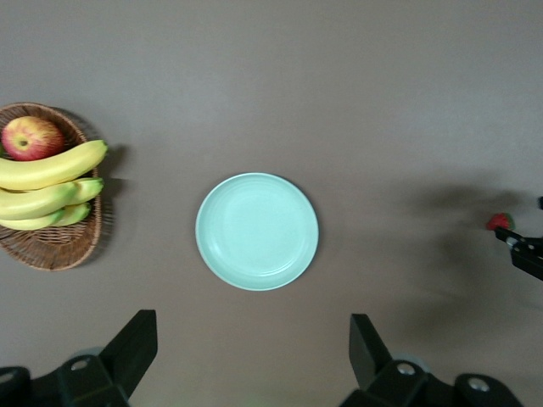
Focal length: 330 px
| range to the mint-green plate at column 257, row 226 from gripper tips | 39 cm |
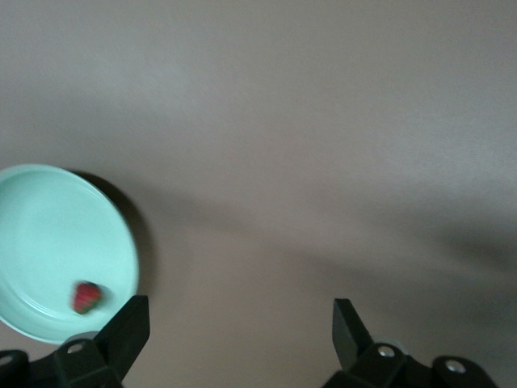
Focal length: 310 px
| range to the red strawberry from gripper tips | 26 cm |
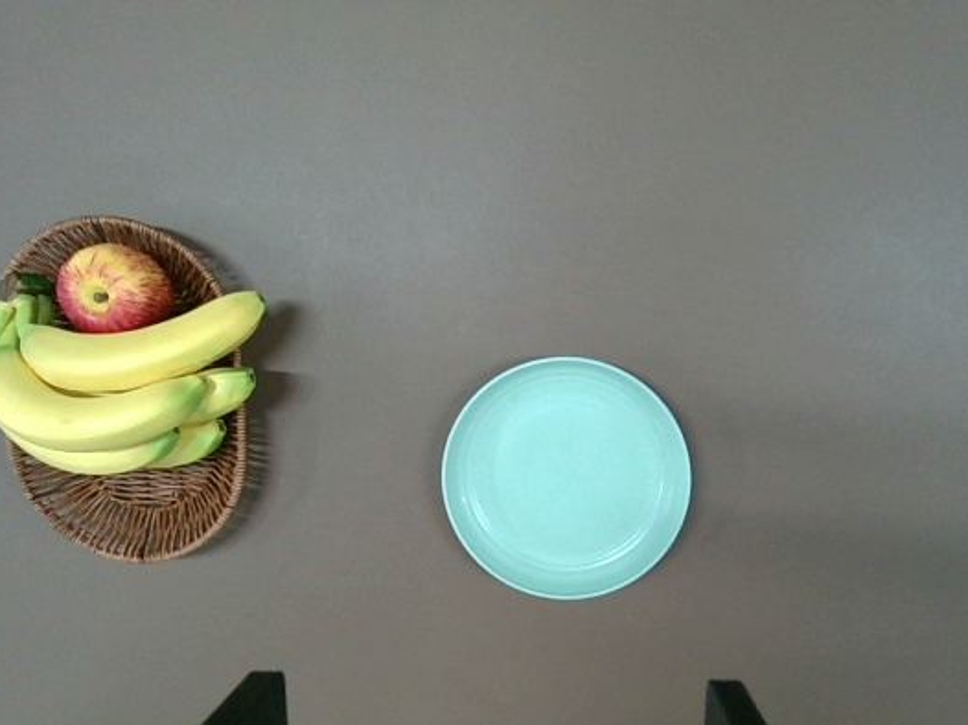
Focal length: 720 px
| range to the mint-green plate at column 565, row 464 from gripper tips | 43 cm |
